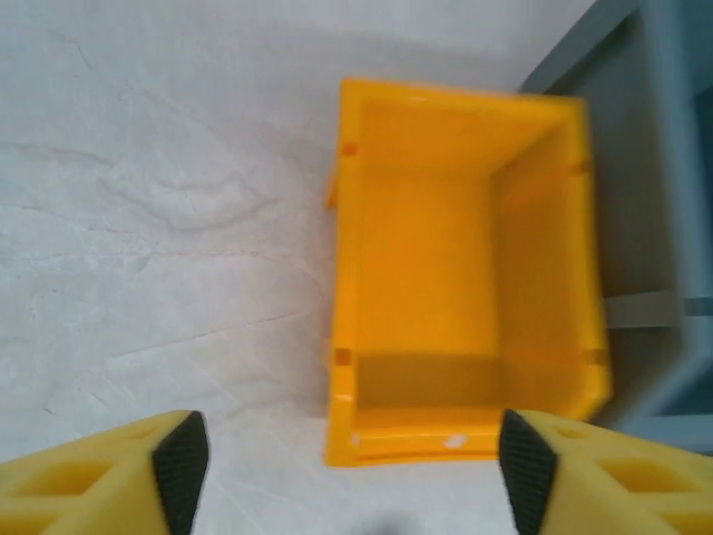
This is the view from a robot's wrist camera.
Query: For this image, determine the depth of the surface at (614, 30). Use a full sentence.
Result: The distance between the lens and the surface at (614, 30) is 8.3 inches.
Query: Distance of the surface at (343, 439) from the lens? Use a full sentence.
Result: The camera is separated from the surface at (343, 439) by 7.7 inches.
Query: What depth does the camera see the surface at (114, 104) at? Use a full sentence.
Result: The camera is separated from the surface at (114, 104) by 10.1 inches.
Query: Depth to the surface at (546, 450), please. Use a full sentence.
Result: The depth of the surface at (546, 450) is 2.9 inches.
Query: Find the distance between the surface at (287, 361) and the camera. Use a full sentence.
Result: The surface at (287, 361) has a depth from the camera of 9.8 inches.
Query: What's the 3D distance the surface at (343, 439) to the surface at (634, 40)? Use a full sentence.
Result: The vector from the surface at (343, 439) to the surface at (634, 40) has a length of 8.8 inches.
